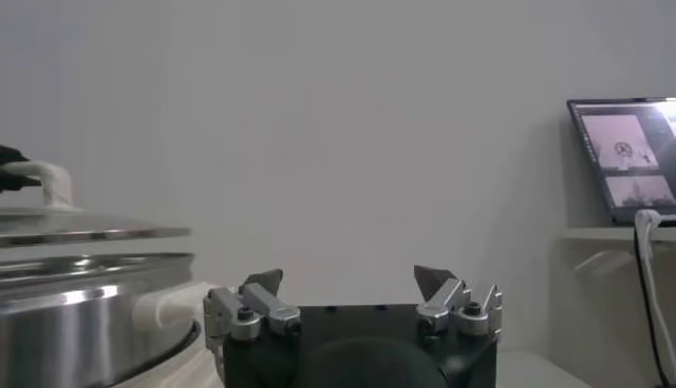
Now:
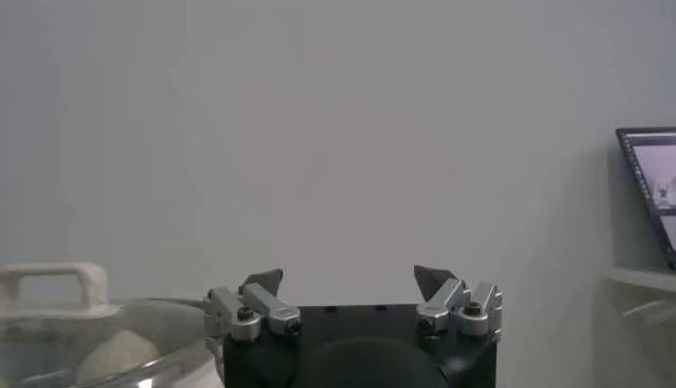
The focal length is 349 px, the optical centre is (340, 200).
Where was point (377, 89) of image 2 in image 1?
[346, 60]
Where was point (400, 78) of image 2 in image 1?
[368, 50]
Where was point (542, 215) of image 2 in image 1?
[502, 180]
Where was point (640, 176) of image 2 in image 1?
[588, 142]
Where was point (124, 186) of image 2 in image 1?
[89, 154]
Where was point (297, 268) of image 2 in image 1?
[269, 234]
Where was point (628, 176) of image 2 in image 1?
[578, 142]
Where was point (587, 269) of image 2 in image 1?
[543, 229]
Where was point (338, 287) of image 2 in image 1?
[310, 252]
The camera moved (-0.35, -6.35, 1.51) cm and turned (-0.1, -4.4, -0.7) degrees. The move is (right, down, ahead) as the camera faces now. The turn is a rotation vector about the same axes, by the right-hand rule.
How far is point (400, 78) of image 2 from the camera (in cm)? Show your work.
In image 1: (368, 50)
Lens distortion: small
With the camera's turn undone = (368, 50) rotated by (0.1, 4.4, 0.7) degrees = (397, 48)
Disparity in y = 48 - 78 = -30 px
Pixels from centre = 48 - 200 = -152 px
Depth = (focal length · move down - pixels from centre · move ahead) / disparity = (349 · (-6.35) - (-152) · 1.51) / (-30) = (-2216.15 - (-229.52)) / (-30) = -1986.63 / (-30) = 66.2 cm
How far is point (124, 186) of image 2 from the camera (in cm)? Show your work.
In image 1: (89, 154)
Lens distortion: small
With the camera's turn undone = (89, 154) rotated by (0.1, 4.4, 0.7) degrees = (128, 153)
Disparity in y = 153 - 186 = -33 px
Pixels from centre = 153 - 200 = -47 px
Depth = (focal length · move down - pixels from centre · move ahead) / disparity = (349 · (-6.35) - (-47) · 1.51) / (-33) = (-2216.15 - (-70.97)) / (-33) = -2145.18 / (-33) = 65.0 cm
